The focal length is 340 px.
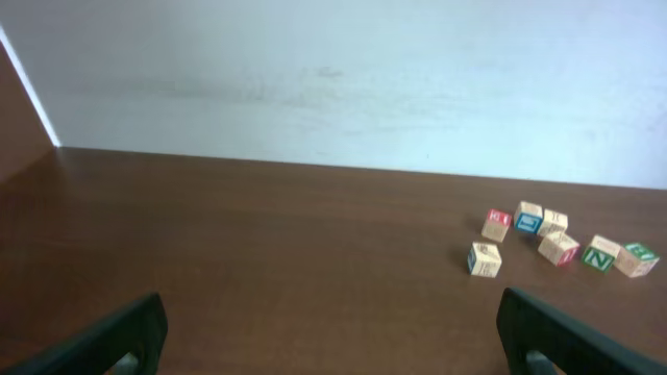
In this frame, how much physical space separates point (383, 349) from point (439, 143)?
380mm

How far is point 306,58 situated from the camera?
1.751 feet

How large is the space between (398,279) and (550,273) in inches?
8.06

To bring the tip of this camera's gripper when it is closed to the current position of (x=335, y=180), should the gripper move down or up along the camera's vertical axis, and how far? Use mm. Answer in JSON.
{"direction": "up", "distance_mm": 47}

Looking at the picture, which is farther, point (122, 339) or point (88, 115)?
point (88, 115)

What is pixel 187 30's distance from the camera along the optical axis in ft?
1.719

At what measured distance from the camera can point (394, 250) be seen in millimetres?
464

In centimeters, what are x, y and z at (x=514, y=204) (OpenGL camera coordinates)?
(30.3, -2.8, -56.5)

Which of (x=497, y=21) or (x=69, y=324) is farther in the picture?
(x=497, y=21)

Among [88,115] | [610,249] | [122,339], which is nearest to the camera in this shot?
[122,339]

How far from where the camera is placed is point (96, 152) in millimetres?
641

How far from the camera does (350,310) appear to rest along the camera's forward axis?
0.382m

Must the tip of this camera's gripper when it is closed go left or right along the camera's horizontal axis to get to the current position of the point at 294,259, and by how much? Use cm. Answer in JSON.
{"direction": "left", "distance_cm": 5.0}

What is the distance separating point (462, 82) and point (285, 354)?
466 mm

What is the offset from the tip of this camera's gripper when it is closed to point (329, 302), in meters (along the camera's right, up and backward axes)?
(-0.004, -0.098, -0.295)

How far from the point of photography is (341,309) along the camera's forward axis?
0.383 m

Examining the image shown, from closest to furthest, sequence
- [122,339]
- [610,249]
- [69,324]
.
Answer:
[122,339]
[69,324]
[610,249]

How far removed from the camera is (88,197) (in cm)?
52.9

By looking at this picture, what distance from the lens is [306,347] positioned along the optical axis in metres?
0.343

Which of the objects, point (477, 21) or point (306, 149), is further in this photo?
point (306, 149)

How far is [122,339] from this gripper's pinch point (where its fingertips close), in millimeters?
51

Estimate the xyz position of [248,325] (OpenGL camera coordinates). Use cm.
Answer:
(-9.1, -14.7, -36.0)

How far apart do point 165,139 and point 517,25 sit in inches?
24.38

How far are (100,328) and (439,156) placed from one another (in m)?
0.603

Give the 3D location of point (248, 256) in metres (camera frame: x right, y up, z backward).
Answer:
(-0.112, -0.090, -0.443)

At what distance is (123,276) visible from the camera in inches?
15.98

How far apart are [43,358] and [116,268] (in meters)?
0.422
